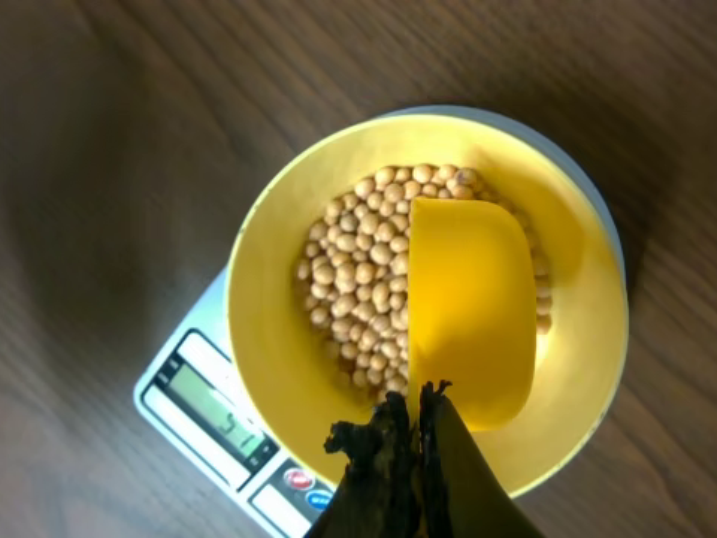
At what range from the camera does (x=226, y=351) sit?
0.739 feet

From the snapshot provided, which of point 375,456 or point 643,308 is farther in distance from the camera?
point 643,308

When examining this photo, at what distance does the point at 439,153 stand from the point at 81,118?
19.2 cm

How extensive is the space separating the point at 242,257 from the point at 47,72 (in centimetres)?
17.8

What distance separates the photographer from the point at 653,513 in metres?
0.21

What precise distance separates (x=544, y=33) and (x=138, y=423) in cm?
27.5

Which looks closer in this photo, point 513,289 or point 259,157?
point 513,289

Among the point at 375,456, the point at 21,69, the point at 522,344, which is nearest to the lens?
the point at 375,456

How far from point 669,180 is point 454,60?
10.5 centimetres

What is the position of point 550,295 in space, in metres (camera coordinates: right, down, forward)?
(0.068, 0.009, 0.167)

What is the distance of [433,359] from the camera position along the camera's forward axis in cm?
11.0

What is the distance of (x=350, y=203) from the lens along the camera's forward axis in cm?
17.0

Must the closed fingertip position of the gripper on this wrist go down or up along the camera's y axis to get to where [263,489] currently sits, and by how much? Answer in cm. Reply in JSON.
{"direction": "down", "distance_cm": 7.2}

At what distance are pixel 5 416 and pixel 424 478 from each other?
0.986ft

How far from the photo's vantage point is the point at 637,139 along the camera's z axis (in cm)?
19.4

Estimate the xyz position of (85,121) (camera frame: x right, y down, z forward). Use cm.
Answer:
(-13.3, -7.2, 24.9)

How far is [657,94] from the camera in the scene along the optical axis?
0.623 feet

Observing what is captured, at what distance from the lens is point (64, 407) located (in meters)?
0.28

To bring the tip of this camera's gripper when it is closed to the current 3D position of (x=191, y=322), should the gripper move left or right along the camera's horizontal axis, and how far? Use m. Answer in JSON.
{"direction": "left", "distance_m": 0.083}

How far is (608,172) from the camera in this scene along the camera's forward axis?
198 millimetres

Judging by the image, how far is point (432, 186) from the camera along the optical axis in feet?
0.54

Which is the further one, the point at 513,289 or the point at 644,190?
the point at 644,190

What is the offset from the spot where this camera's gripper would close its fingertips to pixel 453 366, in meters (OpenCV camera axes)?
(0.014, -0.012, 0.016)

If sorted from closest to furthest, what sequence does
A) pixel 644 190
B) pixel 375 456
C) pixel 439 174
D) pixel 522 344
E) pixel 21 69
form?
1. pixel 375 456
2. pixel 522 344
3. pixel 439 174
4. pixel 644 190
5. pixel 21 69

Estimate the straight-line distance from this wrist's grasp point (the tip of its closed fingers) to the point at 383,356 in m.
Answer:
0.08

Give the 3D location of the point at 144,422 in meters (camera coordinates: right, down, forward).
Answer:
(-0.112, 0.081, 0.266)
